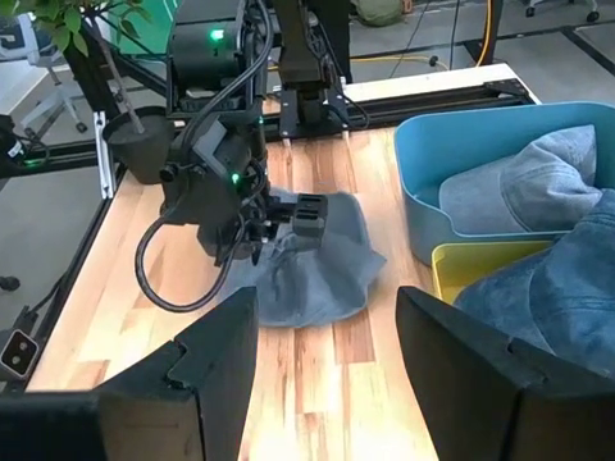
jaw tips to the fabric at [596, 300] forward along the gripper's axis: 21.3 centimeters
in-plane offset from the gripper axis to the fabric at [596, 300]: 24.8 centimeters right; 12.4 centimeters down
